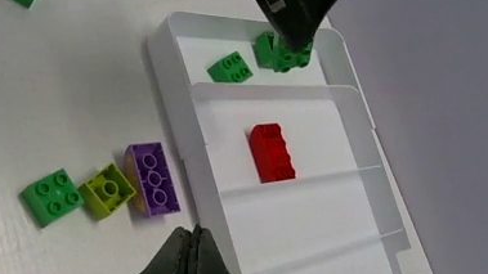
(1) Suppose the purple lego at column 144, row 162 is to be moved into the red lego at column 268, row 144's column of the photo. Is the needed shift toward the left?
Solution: no
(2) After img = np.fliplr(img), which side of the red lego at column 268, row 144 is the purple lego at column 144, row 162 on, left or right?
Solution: right
